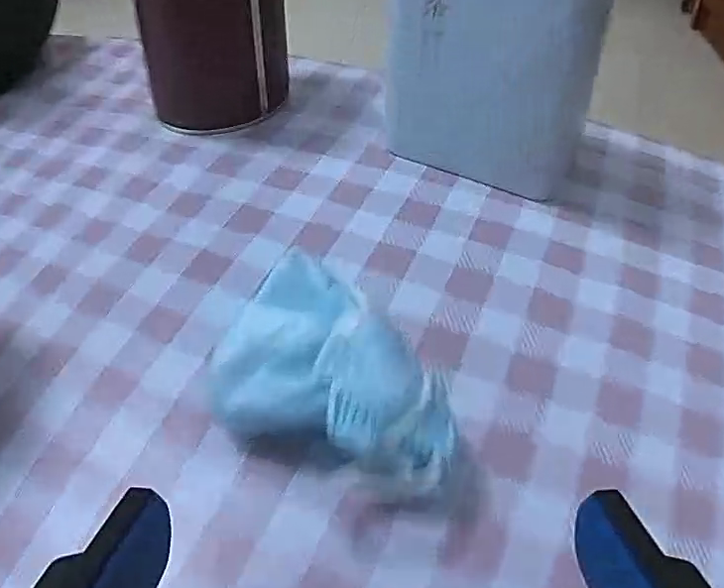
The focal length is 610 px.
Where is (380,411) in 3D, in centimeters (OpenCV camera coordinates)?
(0.4, 2.7, 13.9)

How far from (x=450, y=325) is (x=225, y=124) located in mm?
152

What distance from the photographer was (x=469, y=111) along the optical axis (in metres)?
0.227

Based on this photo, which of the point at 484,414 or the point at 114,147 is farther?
the point at 114,147

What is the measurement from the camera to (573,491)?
0.498 feet

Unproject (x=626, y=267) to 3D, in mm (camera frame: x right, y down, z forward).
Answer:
(98, -11, 211)

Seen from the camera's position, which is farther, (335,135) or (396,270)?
(335,135)

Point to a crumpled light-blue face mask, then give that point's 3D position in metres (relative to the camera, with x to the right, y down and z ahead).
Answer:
(340,379), at (-0.005, 0.020, 0.145)

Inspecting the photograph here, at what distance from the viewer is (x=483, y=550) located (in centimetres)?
14.1

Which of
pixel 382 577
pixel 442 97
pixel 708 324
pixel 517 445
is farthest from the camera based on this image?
pixel 442 97

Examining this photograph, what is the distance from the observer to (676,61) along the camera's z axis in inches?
56.32

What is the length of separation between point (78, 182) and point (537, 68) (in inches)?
7.83

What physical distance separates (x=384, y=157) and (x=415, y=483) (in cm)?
15.7

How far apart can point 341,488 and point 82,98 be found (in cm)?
27.2

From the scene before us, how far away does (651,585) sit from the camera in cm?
7.8

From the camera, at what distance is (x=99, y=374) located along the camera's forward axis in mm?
180

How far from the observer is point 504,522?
0.147m

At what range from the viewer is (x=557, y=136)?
0.217m
